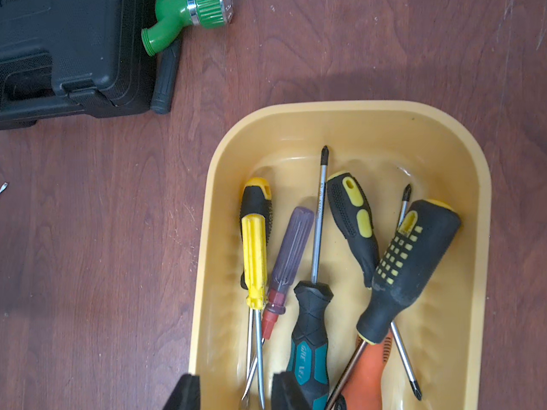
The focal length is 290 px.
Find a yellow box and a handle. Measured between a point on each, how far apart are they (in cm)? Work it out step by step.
Yellow box: pixel (396, 142), depth ≈ 20.5 cm
Handle: pixel (350, 208), depth ≈ 20.9 cm
Offset in the image plane ≈ 5.3 cm
Depth offset = 20.9 - 20.5 = 0.4 cm
Straight-line distance = √(offset in the image plane² + depth offset²) = √(5.3² + 0.4²) = 5.3 cm
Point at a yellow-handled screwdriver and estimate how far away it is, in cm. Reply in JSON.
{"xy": [253, 223], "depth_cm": 21.9}
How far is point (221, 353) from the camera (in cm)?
23.5
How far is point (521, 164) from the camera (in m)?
0.206
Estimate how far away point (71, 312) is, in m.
0.315
